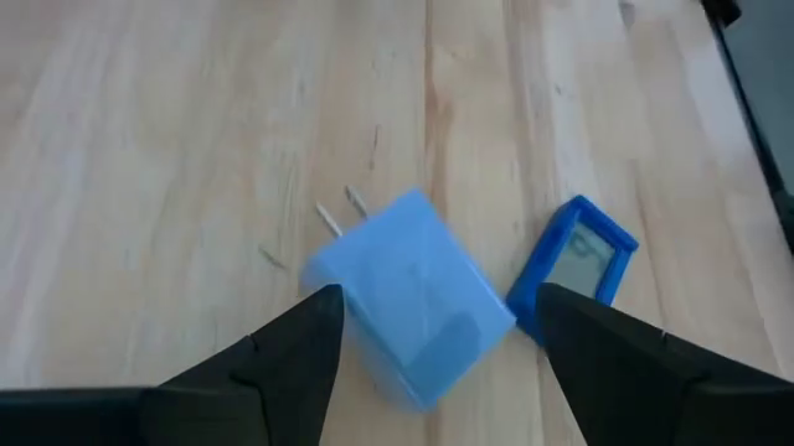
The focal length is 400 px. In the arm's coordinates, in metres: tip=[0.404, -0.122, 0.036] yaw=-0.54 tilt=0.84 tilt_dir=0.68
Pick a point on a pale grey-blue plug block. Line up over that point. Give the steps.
Pale grey-blue plug block: pixel (416, 295)
Going straight down, the gripper lands at: (419, 307)
Offset right in the image ≈ -0.001 m
Offset up in the image ≈ 0.003 m
Image right, in the arm's axes = (cos(yaw), sin(yaw)) = (cos(-0.54), sin(-0.54)) = (0.858, -0.514)
Image up, in the arm's axes = (-sin(yaw), cos(yaw)) = (0.514, 0.858)
Move = offset right × image right + offset up × image up = -0.001 × (0.858, -0.514) + 0.003 × (0.514, 0.858) = (0.001, 0.003) m
Target = tip + move = (0.404, -0.122) + (0.001, 0.003) = (0.405, -0.119) m
Distance to move = √(0.001² + 0.003²) = 0.003 m
Lined up before the move (within 0.02 m)? 0.003 < 0.02, so yes
